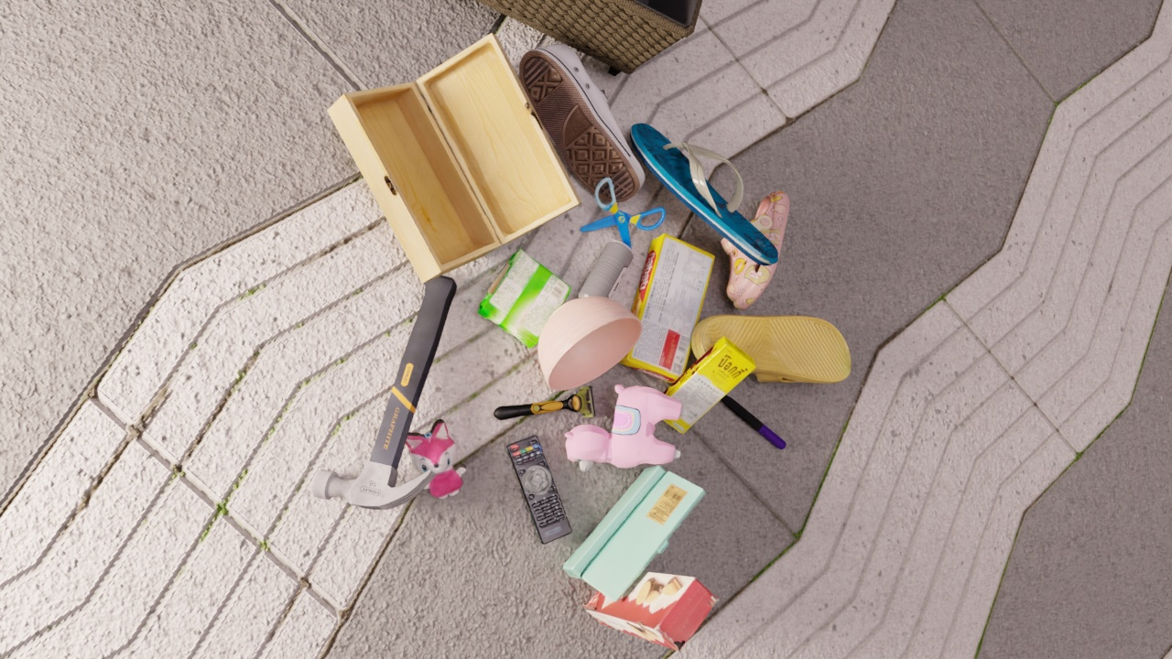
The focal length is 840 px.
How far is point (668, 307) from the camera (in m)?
1.202
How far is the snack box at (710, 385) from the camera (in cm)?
118.3
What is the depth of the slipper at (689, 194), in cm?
119.7
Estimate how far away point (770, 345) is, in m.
1.214
